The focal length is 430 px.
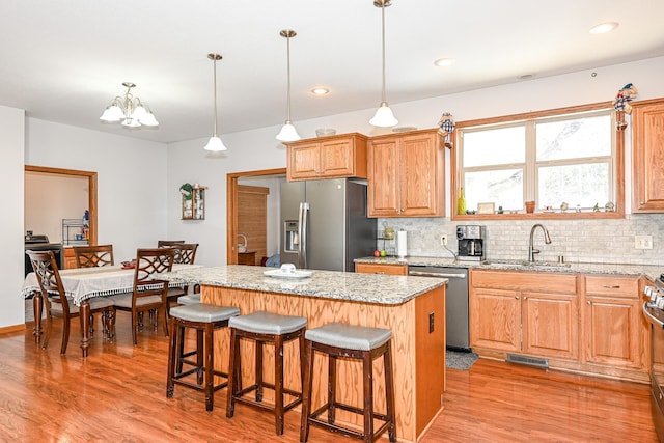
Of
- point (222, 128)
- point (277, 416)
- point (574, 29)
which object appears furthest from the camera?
point (222, 128)

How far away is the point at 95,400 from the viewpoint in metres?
2.96

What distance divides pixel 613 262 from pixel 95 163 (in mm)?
6443

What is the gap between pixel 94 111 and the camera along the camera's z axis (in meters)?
5.15

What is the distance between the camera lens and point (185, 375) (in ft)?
9.71

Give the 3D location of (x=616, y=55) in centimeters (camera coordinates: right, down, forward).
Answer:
(237, -138, 356)

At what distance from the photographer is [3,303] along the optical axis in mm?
4891

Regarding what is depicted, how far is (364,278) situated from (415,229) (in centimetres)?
210

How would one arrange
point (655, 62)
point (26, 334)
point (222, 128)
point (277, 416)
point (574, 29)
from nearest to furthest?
point (277, 416) < point (574, 29) < point (655, 62) < point (26, 334) < point (222, 128)

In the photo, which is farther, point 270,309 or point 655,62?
point 655,62

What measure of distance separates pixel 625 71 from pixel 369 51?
89.6 inches

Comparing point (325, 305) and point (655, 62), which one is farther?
point (655, 62)

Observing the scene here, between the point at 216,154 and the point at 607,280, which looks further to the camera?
the point at 216,154

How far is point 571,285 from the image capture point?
11.3ft

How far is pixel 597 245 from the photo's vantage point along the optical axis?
3842 millimetres

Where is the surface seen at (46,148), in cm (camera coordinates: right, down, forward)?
(-374, -95, 559)

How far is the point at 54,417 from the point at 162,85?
302 centimetres

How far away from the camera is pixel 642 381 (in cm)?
326

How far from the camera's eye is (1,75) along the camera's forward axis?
12.9 feet

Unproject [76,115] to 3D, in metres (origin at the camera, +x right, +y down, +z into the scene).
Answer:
(-3.19, -1.32, 5.34)

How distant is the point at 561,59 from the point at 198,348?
3.73 meters

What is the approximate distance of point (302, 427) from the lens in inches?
90.4

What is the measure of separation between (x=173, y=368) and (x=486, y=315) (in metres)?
2.62
